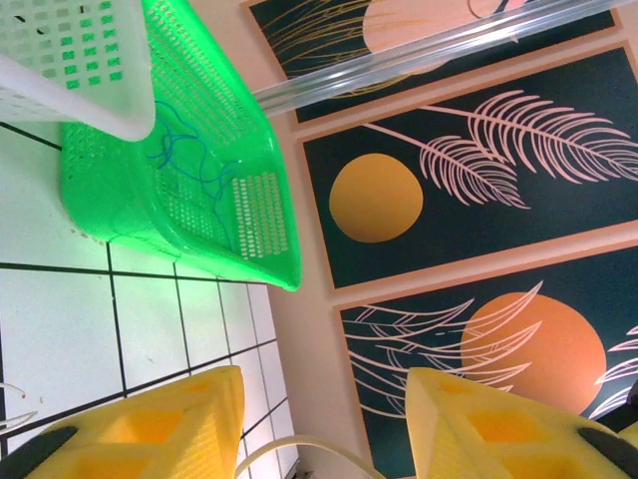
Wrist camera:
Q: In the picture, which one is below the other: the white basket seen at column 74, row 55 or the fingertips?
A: The fingertips appear below the white basket seen at column 74, row 55 in the picture.
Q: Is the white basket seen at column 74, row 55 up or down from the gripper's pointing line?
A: Move the gripper up.
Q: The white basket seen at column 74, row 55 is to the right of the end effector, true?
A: No.
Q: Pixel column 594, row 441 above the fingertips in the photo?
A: No.
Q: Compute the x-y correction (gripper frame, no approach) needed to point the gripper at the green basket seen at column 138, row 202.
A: Go 122mm to the left and 21mm down.
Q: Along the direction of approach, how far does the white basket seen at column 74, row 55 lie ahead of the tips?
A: 215mm from the fingertips.
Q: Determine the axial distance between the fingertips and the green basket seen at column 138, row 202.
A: 177mm along the approach axis.
